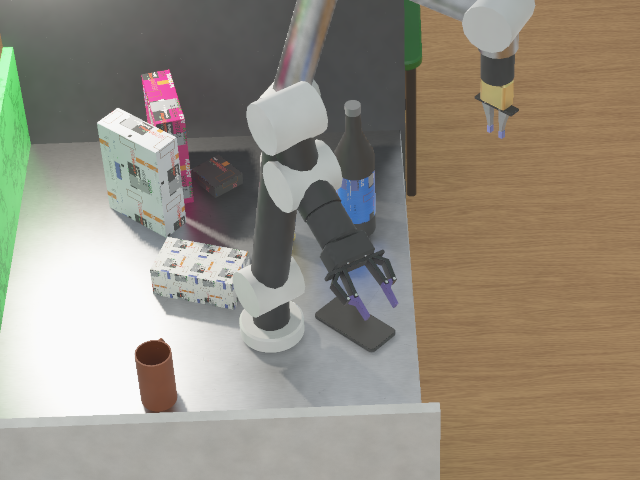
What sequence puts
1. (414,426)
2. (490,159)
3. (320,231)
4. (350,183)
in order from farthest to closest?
1. (490,159)
2. (350,183)
3. (320,231)
4. (414,426)

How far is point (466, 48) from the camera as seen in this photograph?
553.7cm

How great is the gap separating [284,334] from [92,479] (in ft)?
1.943

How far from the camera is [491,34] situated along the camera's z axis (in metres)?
3.201

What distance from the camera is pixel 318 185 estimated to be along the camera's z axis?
9.796ft

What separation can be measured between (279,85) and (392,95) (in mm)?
305

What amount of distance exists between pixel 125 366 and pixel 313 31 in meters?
0.714

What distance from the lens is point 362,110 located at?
3.786 meters

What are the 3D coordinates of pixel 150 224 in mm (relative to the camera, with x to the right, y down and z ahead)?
(-333, -30, 3608)

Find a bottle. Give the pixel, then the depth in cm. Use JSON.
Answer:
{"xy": [357, 171], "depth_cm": 345.9}

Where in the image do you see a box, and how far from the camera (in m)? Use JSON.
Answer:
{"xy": [142, 172], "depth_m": 3.521}

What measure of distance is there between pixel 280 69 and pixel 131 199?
15.38 inches

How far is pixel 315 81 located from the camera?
373.5cm

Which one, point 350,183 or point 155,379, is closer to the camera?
point 155,379

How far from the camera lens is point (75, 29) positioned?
3.639 m

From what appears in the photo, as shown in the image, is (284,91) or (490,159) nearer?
(284,91)

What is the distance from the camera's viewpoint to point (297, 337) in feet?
11.005

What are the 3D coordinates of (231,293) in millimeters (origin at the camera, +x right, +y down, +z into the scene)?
(-165, 99, 3412)

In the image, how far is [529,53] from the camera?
5.506 metres
